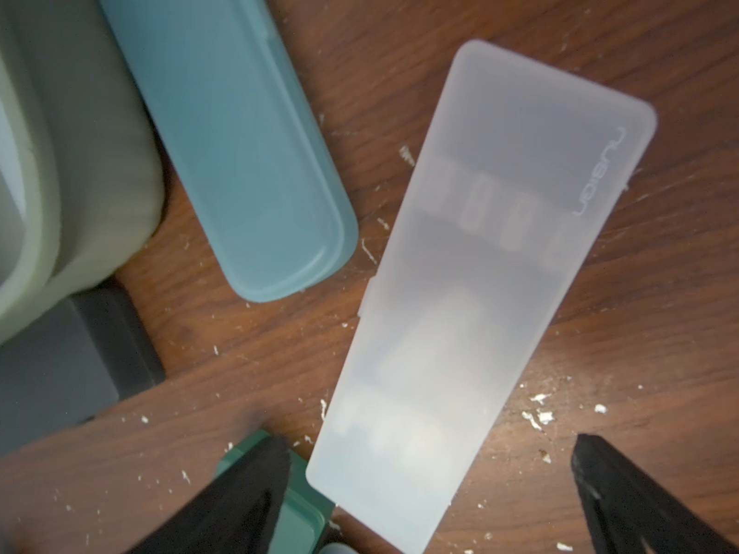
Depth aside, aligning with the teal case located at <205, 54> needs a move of 0.097 meters to the left and 0.110 meters up.
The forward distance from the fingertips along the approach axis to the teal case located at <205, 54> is 0.105 meters.
